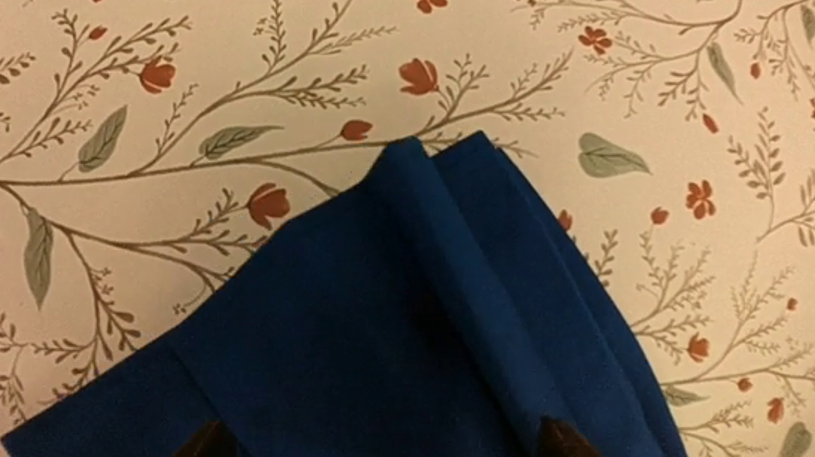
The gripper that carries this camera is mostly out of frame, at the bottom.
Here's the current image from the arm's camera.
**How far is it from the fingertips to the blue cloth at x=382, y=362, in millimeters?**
54

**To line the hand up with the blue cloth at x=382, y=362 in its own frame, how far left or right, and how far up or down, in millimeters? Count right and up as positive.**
(-1, -24)

